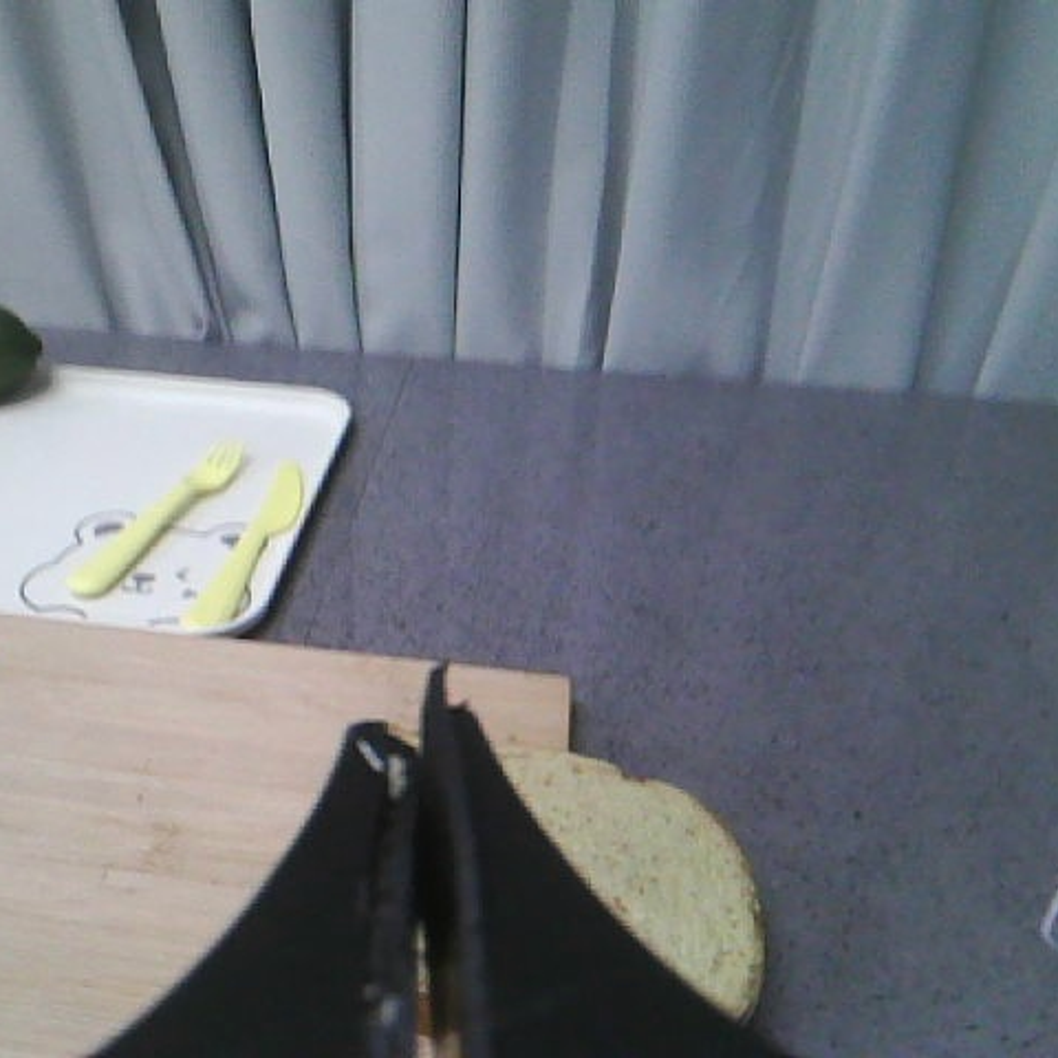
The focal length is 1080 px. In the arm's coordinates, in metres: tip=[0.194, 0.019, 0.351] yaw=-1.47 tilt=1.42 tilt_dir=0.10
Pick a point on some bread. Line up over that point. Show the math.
Bread: at (644, 843)
Where the gripper would land: below the picture
Offset right in the picture ≈ 0.078 m
Offset up in the picture ≈ 0.185 m
Picture right, in the arm's axes = (cos(yaw), sin(yaw)) = (cos(-1.47), sin(-1.47)) = (0.101, -0.995)
Picture up, in the arm's axes = (-sin(yaw), cos(yaw)) = (0.995, 0.101)
Move = offset right * picture right + offset up * picture up = 0.078 * (0.101, -0.995) + 0.185 * (0.995, 0.101) = (0.192, -0.059) m
Target = tip + move = (0.194, 0.019) + (0.192, -0.059) = (0.386, -0.040) m
Length of the move = sqrt(0.192^2 + (-0.059)^2) = 0.201 m
Lined up before the move (within 0.02 m)? 0.201 >= 0.02, so no
